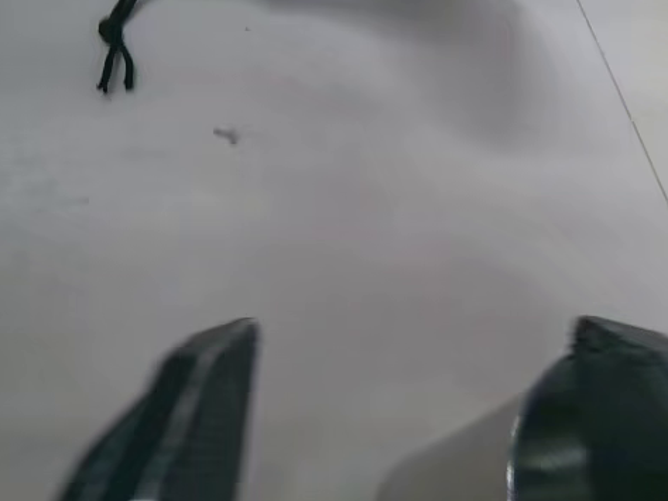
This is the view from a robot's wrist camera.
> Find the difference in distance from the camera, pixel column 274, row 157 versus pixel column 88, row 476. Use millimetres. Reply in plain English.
Just about 143 millimetres.
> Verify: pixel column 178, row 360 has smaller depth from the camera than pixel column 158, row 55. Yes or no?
Yes
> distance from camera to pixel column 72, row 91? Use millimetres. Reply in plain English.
The camera is 185 millimetres from pixel column 72, row 91.
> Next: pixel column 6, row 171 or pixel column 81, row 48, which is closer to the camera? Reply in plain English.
The closer one is pixel column 6, row 171.
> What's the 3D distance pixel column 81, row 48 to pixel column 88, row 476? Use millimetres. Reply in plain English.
approx 171 millimetres
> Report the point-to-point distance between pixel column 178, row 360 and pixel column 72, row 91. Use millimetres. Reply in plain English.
approx 142 millimetres
